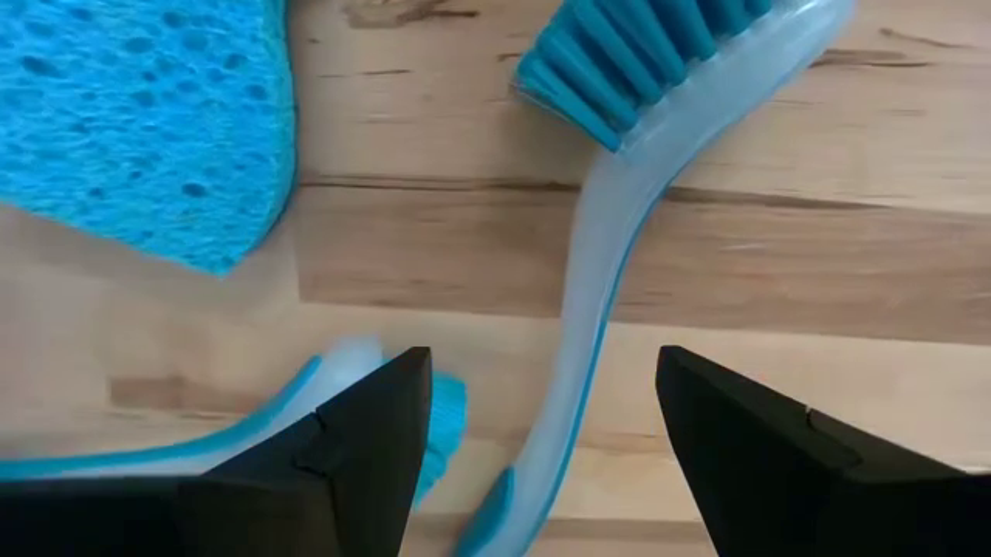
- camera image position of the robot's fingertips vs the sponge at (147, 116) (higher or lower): lower
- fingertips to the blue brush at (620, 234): 47 mm
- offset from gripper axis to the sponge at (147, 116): left: 90 mm / up: 51 mm
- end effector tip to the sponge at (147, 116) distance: 105 mm
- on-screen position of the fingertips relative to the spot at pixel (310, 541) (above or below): above
